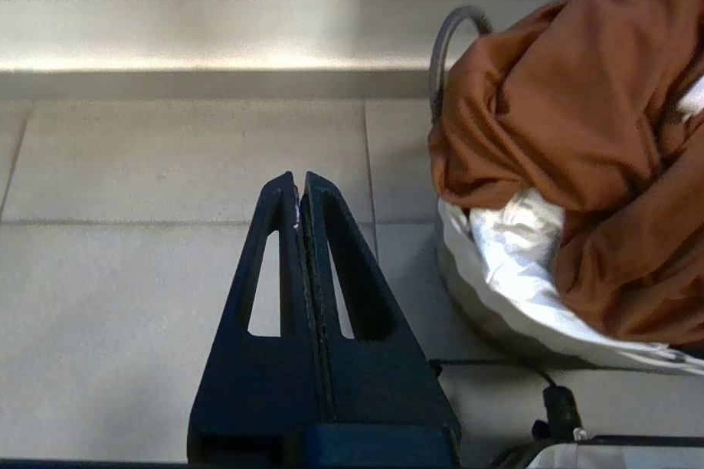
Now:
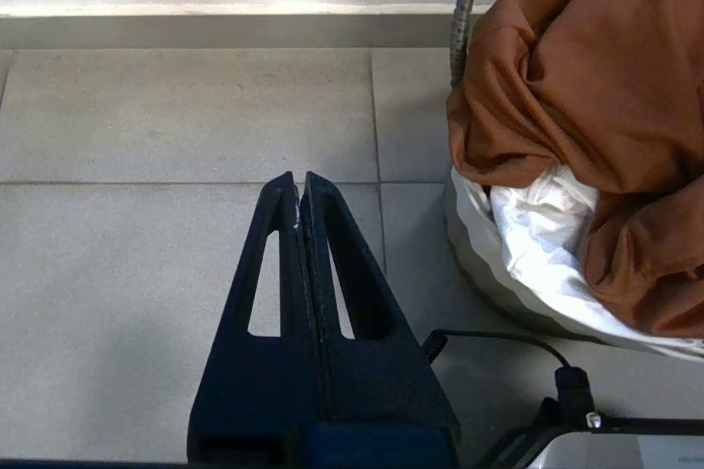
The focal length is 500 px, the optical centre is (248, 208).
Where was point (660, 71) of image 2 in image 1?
[605, 104]
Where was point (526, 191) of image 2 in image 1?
[501, 212]
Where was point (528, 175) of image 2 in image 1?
[501, 197]
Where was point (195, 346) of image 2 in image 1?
[198, 378]
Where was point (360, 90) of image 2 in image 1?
[354, 137]
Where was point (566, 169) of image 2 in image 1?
[534, 192]
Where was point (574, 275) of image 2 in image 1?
[547, 287]
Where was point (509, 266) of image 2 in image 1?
[488, 279]
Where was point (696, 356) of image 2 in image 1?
[662, 361]
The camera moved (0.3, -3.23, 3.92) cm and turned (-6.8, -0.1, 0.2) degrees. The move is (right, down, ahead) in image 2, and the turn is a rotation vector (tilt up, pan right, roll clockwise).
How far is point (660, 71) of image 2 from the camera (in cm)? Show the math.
Match in image 1: (605, 104)
Lens distortion: too large to triangulate
Estimated depth ~ 29.9 cm
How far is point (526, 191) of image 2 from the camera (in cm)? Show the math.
Match in image 1: (501, 212)
Lens distortion: small
Without the rotation = (501, 212) rotated by (6.8, 0.1, -0.2) degrees = (504, 152)
Disparity in y = 152 - 191 = -39 px
Pixels from centre = 152 - 208 = -56 px
Depth = (focal length * move down - pixels from centre * move ahead) / disparity = (500 * (-3.23) - (-56) * 3.92) / (-39) = (-1615 - (-219.52)) / (-39) = -1395.48 / (-39) = 35.8 cm
